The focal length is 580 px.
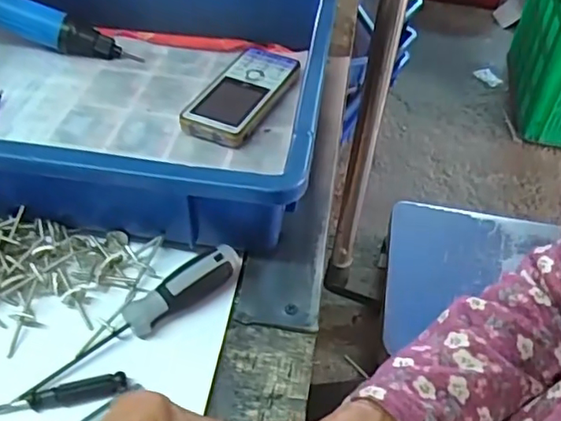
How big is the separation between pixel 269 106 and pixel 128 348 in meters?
0.244

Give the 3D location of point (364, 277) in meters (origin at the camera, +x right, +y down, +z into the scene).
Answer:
(0.175, 0.140, 1.186)

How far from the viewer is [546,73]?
1562mm

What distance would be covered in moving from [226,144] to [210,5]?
0.599 feet

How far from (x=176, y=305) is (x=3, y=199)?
14.0 centimetres

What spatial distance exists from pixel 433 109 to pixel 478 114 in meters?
0.146

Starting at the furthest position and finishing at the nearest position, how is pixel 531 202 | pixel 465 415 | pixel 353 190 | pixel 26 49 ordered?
pixel 531 202 → pixel 353 190 → pixel 26 49 → pixel 465 415

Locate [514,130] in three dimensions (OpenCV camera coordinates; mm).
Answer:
(727, -248, 1789)

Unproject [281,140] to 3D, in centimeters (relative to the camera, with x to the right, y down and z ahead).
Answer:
(0.1, -5.7, 47.4)

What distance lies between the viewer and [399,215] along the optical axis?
125.2 cm

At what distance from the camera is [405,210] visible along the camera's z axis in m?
1.261

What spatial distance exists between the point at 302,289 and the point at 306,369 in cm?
5.4

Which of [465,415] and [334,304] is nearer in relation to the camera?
[465,415]

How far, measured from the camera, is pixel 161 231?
38.8 cm

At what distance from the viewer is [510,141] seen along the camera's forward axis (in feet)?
5.697

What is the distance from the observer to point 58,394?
302mm

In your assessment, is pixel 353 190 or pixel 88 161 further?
pixel 353 190

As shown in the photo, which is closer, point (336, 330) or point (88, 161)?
point (88, 161)

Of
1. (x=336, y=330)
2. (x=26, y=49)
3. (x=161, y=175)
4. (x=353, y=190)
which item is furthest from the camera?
(x=336, y=330)

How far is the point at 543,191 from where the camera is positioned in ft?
4.970

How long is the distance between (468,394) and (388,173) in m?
1.353

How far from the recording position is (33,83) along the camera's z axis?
0.530 metres

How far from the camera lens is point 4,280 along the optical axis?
0.351m
